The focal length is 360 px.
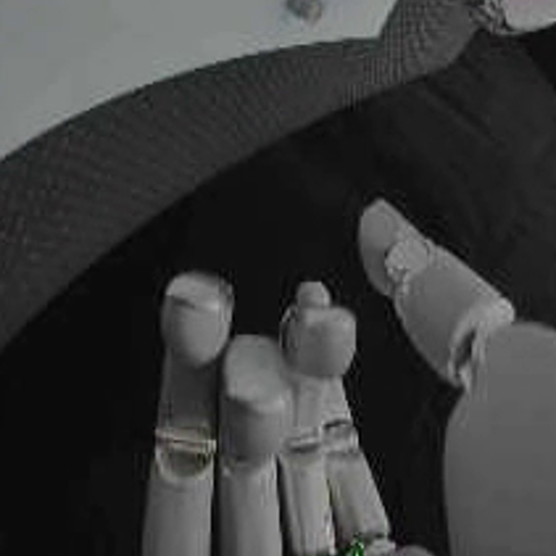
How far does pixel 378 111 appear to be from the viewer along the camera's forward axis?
4.108 feet

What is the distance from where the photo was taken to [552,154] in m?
1.478

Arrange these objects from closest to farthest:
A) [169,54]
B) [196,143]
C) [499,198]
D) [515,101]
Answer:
[169,54], [196,143], [499,198], [515,101]

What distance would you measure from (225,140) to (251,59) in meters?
0.063

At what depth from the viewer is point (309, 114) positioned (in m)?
0.393

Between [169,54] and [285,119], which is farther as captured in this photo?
[285,119]

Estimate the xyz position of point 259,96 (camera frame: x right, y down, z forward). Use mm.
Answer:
(-21, -124, 301)

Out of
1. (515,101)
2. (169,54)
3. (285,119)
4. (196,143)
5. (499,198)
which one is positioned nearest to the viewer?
(169,54)

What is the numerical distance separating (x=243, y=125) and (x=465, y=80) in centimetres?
170.5

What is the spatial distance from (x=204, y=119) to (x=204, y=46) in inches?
2.37

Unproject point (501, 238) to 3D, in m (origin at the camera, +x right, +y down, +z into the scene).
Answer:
(0.811, -0.141, 1.131)

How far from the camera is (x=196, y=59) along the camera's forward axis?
0.706 feet

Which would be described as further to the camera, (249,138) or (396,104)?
(396,104)

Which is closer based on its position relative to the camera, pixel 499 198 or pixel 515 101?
pixel 499 198

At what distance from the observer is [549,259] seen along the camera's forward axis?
1.146 metres

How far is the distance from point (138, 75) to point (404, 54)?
0.409 metres

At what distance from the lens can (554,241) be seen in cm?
120.2

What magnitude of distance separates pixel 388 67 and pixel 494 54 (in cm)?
190.0

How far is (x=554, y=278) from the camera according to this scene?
3.628ft

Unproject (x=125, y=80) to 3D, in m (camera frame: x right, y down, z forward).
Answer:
(-0.088, -0.086, 0.186)

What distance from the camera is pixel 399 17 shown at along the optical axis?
368 millimetres

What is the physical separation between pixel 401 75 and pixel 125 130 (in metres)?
0.455

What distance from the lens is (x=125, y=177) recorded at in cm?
24.0
